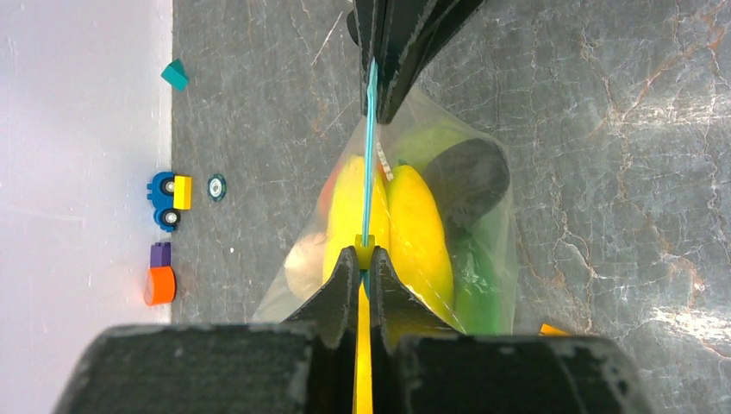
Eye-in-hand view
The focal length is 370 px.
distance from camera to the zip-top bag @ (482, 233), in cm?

approximately 34.8 cm

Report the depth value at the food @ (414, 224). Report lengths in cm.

approximately 18.8 cm

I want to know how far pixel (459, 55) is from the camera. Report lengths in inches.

approximately 14.0 in

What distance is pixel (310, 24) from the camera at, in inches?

approximately 17.6 in

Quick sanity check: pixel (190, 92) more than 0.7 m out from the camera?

no

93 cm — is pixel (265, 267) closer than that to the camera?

yes

